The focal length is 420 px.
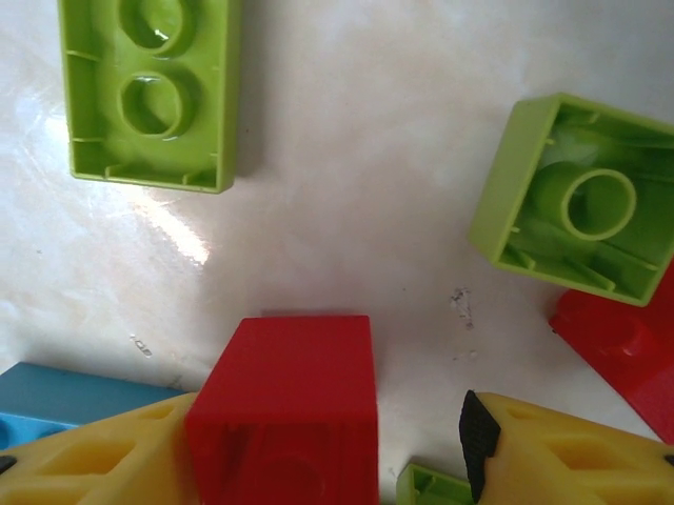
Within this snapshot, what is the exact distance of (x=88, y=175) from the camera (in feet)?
0.276

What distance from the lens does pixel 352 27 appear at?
3.44 inches

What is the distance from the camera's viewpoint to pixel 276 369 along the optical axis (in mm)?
81

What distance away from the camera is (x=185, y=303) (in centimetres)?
10.7

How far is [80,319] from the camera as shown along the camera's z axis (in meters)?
0.110

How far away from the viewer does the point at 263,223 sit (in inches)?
3.95

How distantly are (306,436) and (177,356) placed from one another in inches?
2.30

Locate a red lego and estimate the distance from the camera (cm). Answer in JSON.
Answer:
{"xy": [284, 410], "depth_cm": 6.7}

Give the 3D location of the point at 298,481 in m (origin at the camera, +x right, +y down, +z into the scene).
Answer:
(-0.007, 0.039, 0.071)

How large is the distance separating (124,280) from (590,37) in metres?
0.122

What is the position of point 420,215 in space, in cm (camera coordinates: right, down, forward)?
(2.0, -1.0, 9.9)

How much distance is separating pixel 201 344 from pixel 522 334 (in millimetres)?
84

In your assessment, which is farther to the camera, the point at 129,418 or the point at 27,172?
the point at 27,172

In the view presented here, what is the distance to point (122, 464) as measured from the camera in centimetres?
6.1

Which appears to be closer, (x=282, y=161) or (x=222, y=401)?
(x=222, y=401)

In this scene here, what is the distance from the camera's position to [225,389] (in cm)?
7.4
